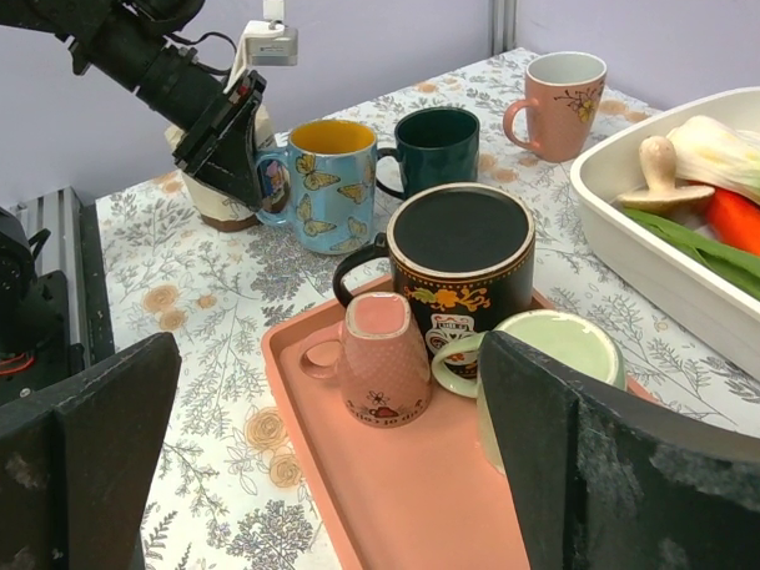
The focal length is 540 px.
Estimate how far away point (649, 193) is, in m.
0.501
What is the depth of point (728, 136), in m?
0.485
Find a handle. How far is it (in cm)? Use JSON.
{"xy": [375, 251], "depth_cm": 40.8}
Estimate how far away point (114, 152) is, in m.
0.787
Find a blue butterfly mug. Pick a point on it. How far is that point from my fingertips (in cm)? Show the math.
Where the fingertips would meet: pixel (327, 343), depth ≈ 14.9 cm
Blue butterfly mug: pixel (327, 157), depth ≈ 49.2 cm
Ahead = object depth - fingertip depth = 49.2 - 14.9 = 34.3 cm
Right of the fingertips ≈ -0.2 cm
Down from the fingertips ≈ -12.7 cm
Total distance = √(ahead² + right² + down²) = √(34.3² + (-0.2)² + (-12.7)²) = 36.6 cm
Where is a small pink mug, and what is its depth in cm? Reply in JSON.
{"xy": [382, 373], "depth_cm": 36.3}
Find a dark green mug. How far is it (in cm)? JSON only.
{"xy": [433, 152], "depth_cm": 54.3}
